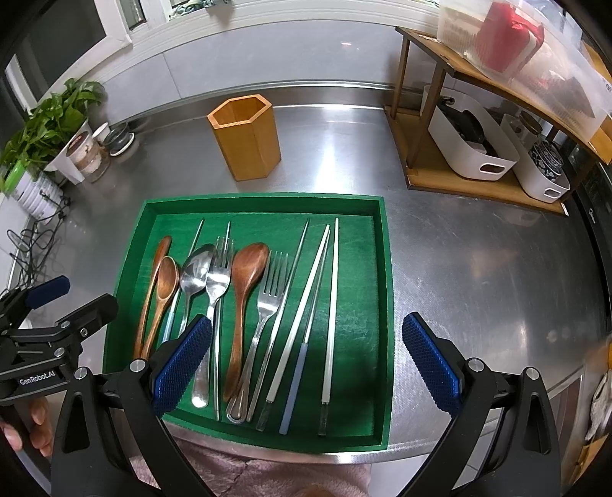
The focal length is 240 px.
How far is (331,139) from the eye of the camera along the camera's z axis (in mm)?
362

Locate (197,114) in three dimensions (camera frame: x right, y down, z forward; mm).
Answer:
(-240, -308, 423)

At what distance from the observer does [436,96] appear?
0.198m

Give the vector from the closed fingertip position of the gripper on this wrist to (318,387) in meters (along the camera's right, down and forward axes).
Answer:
(0.012, 0.096, 0.071)

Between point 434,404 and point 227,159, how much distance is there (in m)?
0.397

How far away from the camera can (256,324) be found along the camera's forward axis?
0.232 meters

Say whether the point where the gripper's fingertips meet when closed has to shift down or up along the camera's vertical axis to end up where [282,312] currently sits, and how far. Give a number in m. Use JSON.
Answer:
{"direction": "down", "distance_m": 0.025}

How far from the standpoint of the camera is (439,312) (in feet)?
0.761

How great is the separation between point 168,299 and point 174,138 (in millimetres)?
363

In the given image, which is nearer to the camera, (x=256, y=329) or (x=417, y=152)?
(x=256, y=329)

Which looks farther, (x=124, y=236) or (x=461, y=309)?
(x=124, y=236)

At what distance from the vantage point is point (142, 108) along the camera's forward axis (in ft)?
1.300

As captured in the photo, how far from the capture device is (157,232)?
28.9 centimetres

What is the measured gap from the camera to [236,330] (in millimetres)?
221

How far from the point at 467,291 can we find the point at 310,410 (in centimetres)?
23.0

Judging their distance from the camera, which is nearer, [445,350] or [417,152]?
[445,350]

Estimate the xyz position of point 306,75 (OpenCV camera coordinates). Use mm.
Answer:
(5, -348, 367)

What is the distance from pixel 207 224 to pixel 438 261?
30.0 cm

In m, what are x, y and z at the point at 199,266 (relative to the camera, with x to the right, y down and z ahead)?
(-0.121, 0.017, 0.251)

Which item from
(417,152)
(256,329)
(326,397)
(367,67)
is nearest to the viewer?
(326,397)

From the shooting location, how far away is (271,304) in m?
0.235

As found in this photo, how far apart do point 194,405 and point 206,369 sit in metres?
0.048

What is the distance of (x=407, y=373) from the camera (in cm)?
20.6

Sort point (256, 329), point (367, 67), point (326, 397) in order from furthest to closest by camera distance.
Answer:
1. point (367, 67)
2. point (256, 329)
3. point (326, 397)

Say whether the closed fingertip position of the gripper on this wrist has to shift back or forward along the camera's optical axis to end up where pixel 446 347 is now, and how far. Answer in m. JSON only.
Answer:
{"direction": "back", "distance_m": 0.056}

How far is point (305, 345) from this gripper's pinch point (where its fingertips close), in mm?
104

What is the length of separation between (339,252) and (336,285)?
3.9cm
